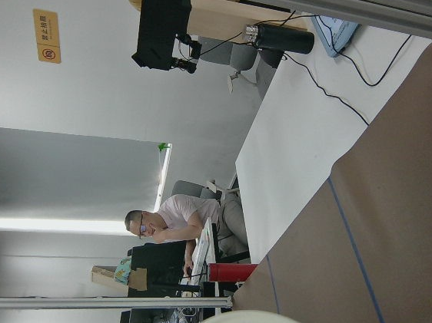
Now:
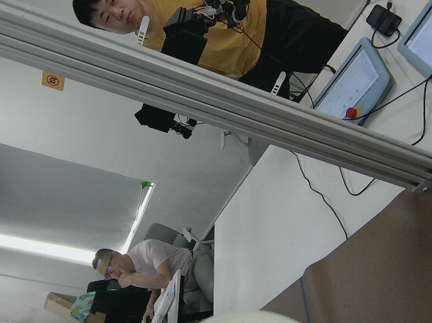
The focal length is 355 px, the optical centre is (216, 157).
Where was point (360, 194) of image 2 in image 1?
[378, 83]
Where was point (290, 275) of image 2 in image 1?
[317, 186]
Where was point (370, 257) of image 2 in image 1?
[399, 130]
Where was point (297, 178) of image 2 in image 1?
[311, 89]
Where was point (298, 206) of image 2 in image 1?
[316, 117]
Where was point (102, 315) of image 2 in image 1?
[143, 270]
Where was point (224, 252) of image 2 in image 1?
[249, 187]
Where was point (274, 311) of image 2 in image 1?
[306, 218]
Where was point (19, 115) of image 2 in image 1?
[25, 97]
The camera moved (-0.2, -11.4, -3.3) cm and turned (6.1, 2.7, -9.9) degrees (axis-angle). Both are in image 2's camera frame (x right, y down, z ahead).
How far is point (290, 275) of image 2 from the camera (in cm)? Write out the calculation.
In image 1: (317, 186)
Lens distortion: small
Corrected for the turn = (317, 186) rotated by (-6.1, -2.7, 9.9) degrees = (291, 239)
Disparity in y = 239 - 275 = -36 px
Pixels from centre = 239 - 157 = 82 px
Depth = (focal length * move down - pixels from centre * move ahead) / disparity = (355 * (-11.4) - 82 * (-3.3)) / (-36) = (-4047 - (-270.6)) / (-36) = -3776.4 / (-36) = 104.9 cm
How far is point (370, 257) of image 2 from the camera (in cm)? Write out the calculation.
In image 1: (399, 130)
Lens distortion: small
Corrected for the turn = (399, 130) rotated by (-6.1, -2.7, 9.9) degrees = (377, 198)
Disparity in y = 198 - 257 = -59 px
Pixels from centre = 198 - 157 = 41 px
Depth = (focal length * move down - pixels from centre * move ahead) / disparity = (355 * (-11.4) - 41 * (-3.3)) / (-59) = (-4047 - (-135.3)) / (-59) = -3911.7 / (-59) = 66.3 cm
